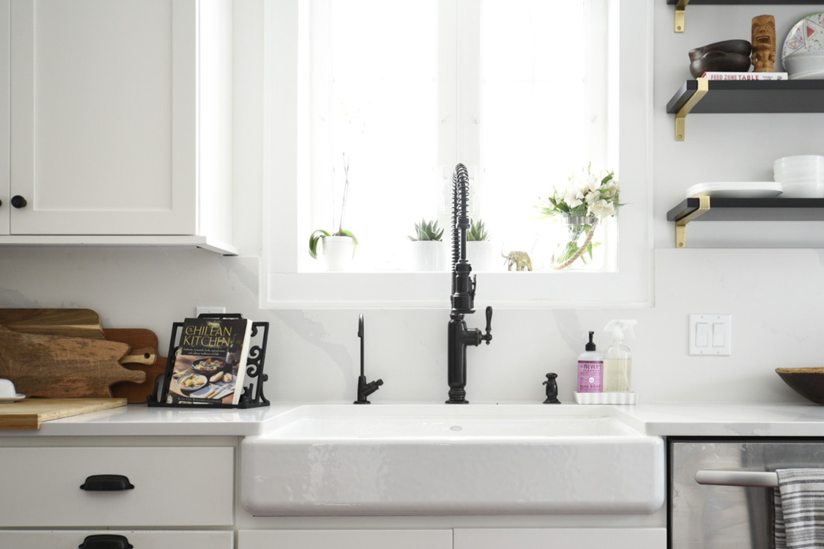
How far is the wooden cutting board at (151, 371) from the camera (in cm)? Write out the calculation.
Edges: (135, 328), (135, 403)
Real span ≈ 22.0 cm
Span in pixels = 403 - 328 = 75 px
Focal length ≈ 650 px
Depth = focal length × real span / span in pixels = 650 × 22.0 / 75 = 190.7 cm
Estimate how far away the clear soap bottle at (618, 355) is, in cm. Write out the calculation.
Edges: (620, 319), (619, 392)
Real span ≈ 21.1 cm
Span in pixels = √((620 - 619)² + (392 - 319)²) = 73 px
Depth = focal length × real span / span in pixels = 650 × 21.1 / 73 = 187.9 cm
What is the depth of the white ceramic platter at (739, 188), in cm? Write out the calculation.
Edges: (687, 189), (782, 189)
Real span ≈ 25.7 cm
Span in pixels = 782 - 687 = 95 px
Depth = focal length × real span / span in pixels = 650 × 25.7 / 95 = 175.8 cm
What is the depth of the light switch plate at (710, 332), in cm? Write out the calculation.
Edges: (688, 335), (731, 335)
Real span ≈ 12.7 cm
Span in pixels = 731 - 688 = 43 px
Depth = focal length × real span / span in pixels = 650 × 12.7 / 43 = 192.0 cm
